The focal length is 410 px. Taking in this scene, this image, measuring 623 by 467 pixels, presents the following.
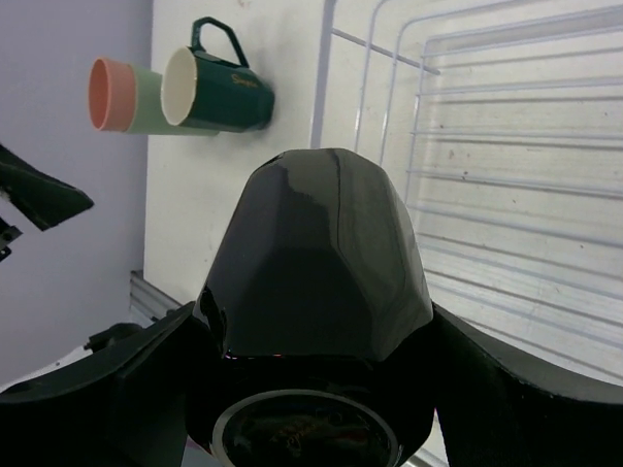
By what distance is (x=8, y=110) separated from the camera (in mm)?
666

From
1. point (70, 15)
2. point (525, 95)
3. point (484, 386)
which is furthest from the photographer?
point (70, 15)

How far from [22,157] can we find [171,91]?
399 millimetres

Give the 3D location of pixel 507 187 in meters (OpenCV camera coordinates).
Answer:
(0.145, -0.034, 0.298)

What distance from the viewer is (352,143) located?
0.408m

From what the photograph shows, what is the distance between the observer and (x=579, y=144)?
0.263 metres

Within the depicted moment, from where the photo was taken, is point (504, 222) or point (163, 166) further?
point (163, 166)

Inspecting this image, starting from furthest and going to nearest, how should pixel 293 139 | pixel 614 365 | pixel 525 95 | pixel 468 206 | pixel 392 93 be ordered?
pixel 293 139 → pixel 392 93 → pixel 468 206 → pixel 525 95 → pixel 614 365

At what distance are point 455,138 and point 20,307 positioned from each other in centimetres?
78.5

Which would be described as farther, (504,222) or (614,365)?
(504,222)

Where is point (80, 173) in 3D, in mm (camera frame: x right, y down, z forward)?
(-429, -111, 754)

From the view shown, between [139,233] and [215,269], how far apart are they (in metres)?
0.802

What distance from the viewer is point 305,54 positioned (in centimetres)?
45.4

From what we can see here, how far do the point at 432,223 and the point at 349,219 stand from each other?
24.0 cm

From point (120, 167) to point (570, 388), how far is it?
861 mm

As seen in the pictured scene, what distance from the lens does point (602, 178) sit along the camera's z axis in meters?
0.254

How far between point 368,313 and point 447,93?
27.4 centimetres

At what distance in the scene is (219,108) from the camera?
44.2 cm

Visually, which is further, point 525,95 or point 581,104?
point 525,95

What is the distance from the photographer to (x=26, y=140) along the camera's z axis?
27.14 inches

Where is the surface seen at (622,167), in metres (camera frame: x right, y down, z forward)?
(0.192, -0.041, 0.246)

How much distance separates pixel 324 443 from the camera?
102 mm

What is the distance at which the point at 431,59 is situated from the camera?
0.341 metres
